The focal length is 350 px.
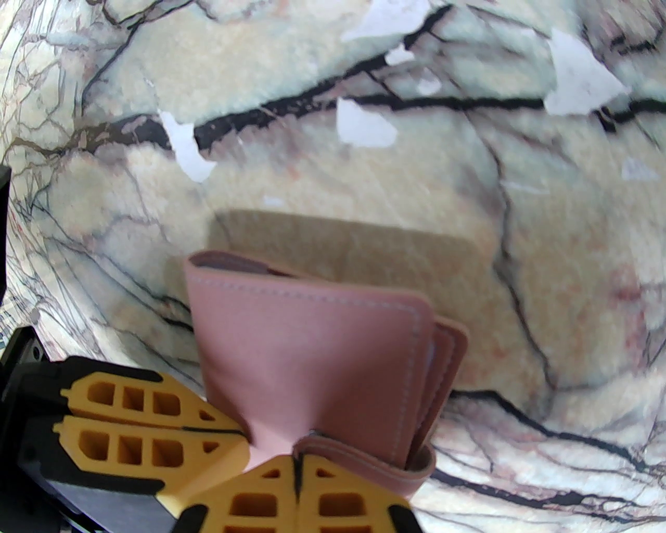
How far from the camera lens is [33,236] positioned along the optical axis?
0.193 metres

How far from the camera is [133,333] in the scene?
153mm

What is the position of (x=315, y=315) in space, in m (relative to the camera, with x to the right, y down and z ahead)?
(0.003, 0.010, 0.078)

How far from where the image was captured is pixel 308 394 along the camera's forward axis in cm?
8.8

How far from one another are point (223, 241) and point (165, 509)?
0.085m

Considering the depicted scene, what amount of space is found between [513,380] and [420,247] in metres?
0.045

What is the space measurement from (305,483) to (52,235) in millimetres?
198

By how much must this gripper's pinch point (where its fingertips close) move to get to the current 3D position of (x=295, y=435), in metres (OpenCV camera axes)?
(-0.004, 0.002, 0.008)

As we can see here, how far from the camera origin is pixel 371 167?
0.078 m

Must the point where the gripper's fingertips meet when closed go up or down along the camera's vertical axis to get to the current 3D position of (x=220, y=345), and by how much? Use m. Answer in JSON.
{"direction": "up", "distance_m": 0.026}

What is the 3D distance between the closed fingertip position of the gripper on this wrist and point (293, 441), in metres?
0.011

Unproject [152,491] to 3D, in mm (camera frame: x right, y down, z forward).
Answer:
(-40, 61, 74)

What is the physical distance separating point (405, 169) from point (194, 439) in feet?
0.319

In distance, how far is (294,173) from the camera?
3.45 inches

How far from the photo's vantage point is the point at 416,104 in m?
0.068

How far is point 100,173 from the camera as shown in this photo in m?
0.128

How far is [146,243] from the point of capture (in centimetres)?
12.5

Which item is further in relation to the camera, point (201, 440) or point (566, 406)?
point (201, 440)

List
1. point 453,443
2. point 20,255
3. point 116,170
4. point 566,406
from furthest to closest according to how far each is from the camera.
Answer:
point 20,255, point 116,170, point 453,443, point 566,406

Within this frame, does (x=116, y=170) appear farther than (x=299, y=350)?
Yes

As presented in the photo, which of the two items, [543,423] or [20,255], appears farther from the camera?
[20,255]

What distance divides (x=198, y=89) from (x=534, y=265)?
0.339 ft

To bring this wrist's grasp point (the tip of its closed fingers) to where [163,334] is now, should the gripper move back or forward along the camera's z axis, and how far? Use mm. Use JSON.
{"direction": "forward", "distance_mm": 50}

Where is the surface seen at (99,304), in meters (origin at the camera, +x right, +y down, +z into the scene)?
(-0.107, 0.019, 0.163)

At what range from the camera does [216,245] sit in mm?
108

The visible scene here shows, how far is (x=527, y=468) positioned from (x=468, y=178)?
0.095 m

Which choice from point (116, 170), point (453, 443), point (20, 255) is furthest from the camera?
point (20, 255)
